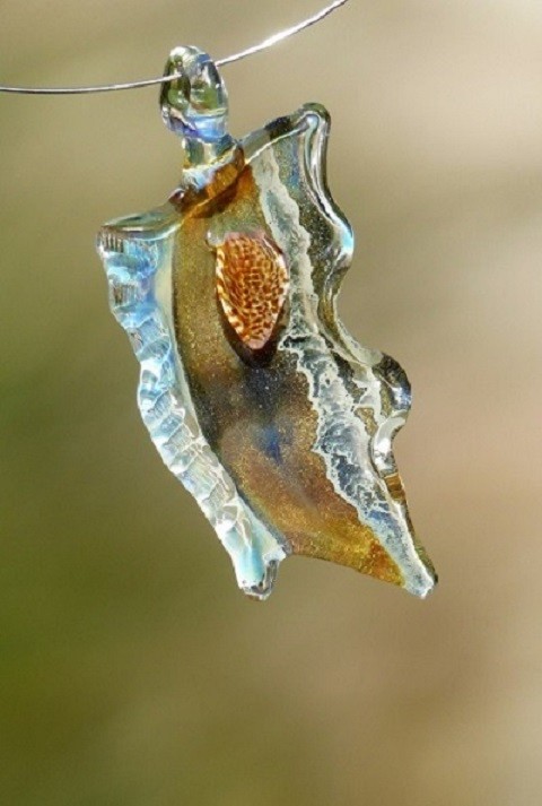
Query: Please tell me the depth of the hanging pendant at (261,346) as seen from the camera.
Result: 6.7 inches
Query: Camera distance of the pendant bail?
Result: 6.4 inches
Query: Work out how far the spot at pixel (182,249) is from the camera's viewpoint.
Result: 6.5 inches
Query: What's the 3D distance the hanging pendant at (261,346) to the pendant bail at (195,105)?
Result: 0.9 inches
